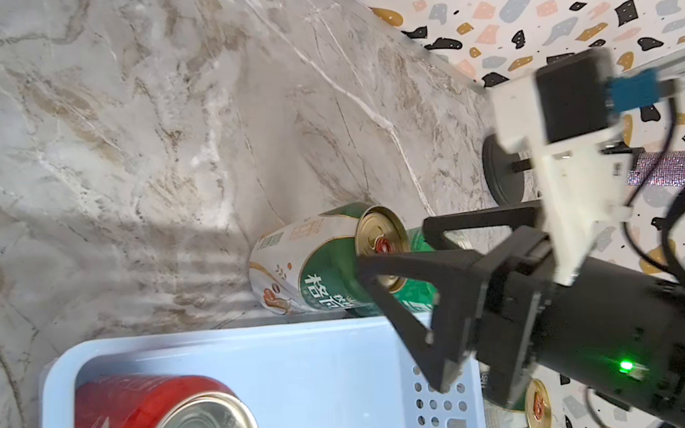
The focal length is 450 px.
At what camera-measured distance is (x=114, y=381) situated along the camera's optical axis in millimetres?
207

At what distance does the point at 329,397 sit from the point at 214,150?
0.695 feet

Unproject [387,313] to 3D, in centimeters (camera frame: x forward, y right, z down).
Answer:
(22.4, 2.3, 4.8)

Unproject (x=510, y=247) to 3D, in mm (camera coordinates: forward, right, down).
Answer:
(215, 80, 16)

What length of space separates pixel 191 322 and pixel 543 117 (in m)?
0.246

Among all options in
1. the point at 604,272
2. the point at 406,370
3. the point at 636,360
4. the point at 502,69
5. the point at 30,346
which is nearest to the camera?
the point at 636,360

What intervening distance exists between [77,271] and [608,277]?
11.12 inches

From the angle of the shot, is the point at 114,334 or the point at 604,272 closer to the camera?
the point at 604,272

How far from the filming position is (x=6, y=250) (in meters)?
0.243

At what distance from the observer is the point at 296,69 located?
16.99 inches

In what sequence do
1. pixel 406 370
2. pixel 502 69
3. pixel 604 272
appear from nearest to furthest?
pixel 604 272, pixel 406 370, pixel 502 69

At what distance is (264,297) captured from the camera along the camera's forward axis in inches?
13.19

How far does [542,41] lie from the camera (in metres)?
0.652

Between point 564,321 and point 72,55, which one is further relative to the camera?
point 72,55

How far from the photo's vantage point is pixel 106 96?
300 mm

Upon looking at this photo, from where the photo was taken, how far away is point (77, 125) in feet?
0.928

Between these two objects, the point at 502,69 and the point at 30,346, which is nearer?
the point at 30,346

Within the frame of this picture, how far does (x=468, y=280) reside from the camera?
193mm

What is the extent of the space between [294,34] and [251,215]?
0.594 ft

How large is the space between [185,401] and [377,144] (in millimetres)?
362

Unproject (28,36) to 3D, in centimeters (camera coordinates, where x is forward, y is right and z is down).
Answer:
(27.5, -18.6, -9.8)

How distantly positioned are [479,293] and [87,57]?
0.276 meters

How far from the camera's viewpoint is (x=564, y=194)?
0.190 meters
